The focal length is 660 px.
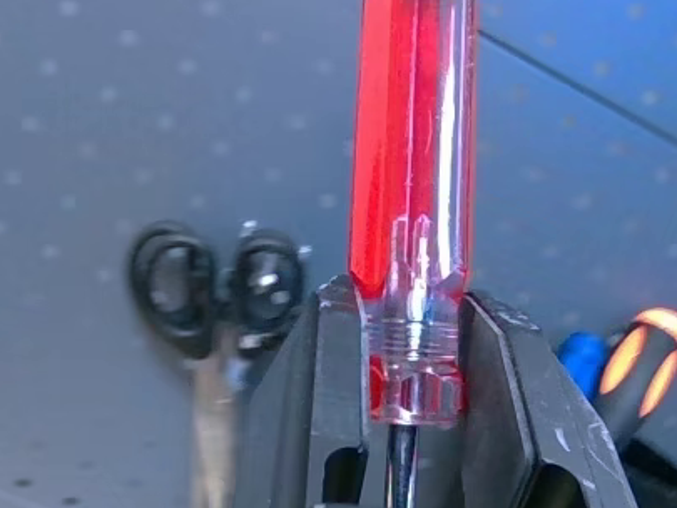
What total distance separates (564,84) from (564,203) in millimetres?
48

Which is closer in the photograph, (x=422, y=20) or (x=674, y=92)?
(x=422, y=20)

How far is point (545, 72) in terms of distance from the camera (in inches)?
10.24

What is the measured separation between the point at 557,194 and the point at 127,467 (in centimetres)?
23.7

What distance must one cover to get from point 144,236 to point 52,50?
0.081 meters

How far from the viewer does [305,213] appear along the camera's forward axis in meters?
0.279

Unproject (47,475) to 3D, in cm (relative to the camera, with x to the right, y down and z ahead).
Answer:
(-14.2, 10.8, 32.1)

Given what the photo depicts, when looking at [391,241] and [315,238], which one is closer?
[391,241]

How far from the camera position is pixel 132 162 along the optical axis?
0.276 meters

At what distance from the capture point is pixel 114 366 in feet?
0.994

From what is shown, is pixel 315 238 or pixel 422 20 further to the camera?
pixel 315 238

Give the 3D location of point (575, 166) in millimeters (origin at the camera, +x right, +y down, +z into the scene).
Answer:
(98, -36, 269)

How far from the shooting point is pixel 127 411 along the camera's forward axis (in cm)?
31.0

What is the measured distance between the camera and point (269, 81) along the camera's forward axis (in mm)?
264

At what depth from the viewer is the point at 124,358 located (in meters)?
0.302

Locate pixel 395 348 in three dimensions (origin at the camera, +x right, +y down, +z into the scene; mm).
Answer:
(10, 16, 111)

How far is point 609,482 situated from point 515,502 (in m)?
0.012

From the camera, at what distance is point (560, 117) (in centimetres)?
26.4

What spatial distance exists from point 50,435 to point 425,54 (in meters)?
0.276

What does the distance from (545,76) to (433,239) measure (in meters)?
0.172

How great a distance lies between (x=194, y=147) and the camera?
273mm
